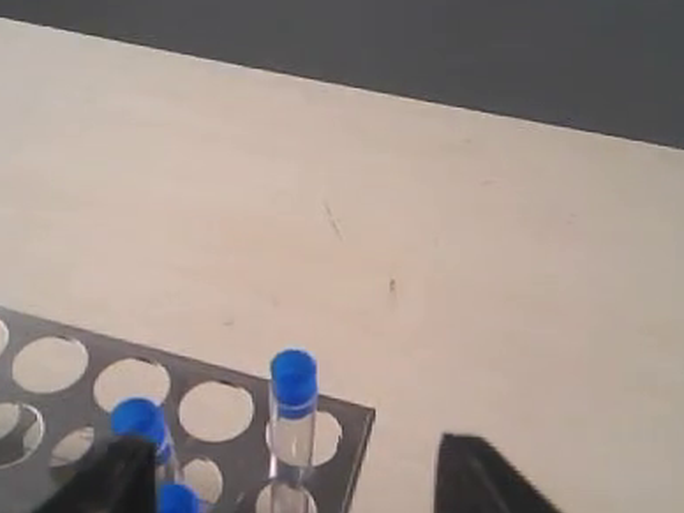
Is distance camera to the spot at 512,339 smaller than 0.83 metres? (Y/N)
Y.
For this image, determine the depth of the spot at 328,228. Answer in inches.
The spot at 328,228 sits about 18.0 inches away.
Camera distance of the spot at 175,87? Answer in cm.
It's roughly 54.5 centimetres from the lens.
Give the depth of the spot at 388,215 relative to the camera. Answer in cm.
The camera is 46.9 centimetres from the spot at 388,215.
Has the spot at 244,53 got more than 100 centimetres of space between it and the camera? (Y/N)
N.
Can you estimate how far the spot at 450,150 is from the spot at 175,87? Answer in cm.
Around 17.7 centimetres, point to point.
